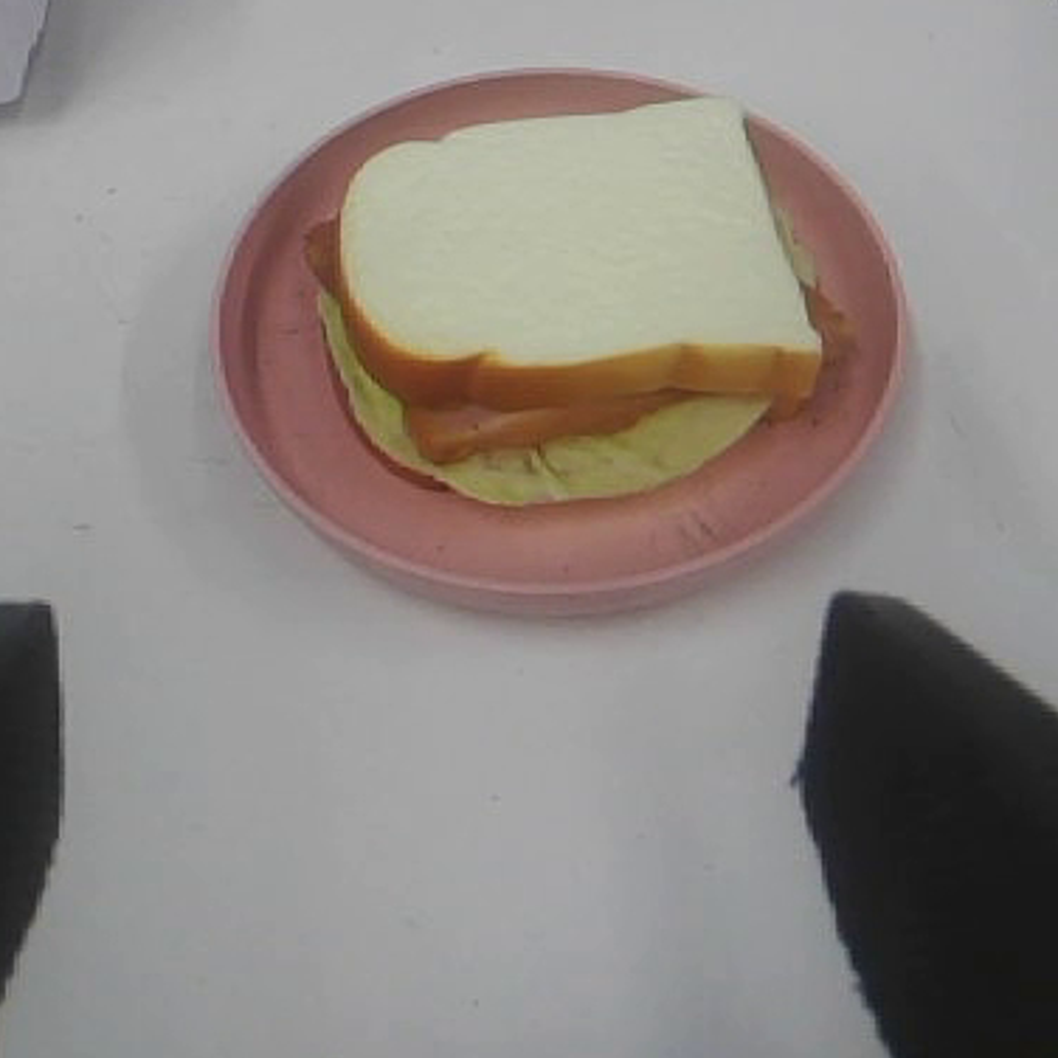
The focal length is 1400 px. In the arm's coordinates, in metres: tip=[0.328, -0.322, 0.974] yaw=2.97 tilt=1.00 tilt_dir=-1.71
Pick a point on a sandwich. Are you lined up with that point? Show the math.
Sandwich: pixel (569, 277)
Spot straight below the gripper: below the picture
Error right in the picture ≈ 0.034 m
Error up in the picture ≈ 0.206 m
Picture right, in the arm's axes = (cos(yaw), sin(yaw)) = (cos(2.97), sin(2.97)) = (-0.985, 0.171)
Picture up, in the arm's axes = (-sin(yaw), cos(yaw)) = (-0.171, -0.985)
Move = error right × picture right + error up × picture up = 0.034 × (-0.985, 0.171) + 0.206 × (-0.171, -0.985) = (-0.069, -0.197) m
New position = tip + move = (0.328, -0.322) + (-0.069, -0.197) = (0.259, -0.519) m
Distance to move = √((-0.069)² + (-0.197)²) = 0.209 m
Lined up (within 0.02 m)? 0.209 ≥ 0.02, so no
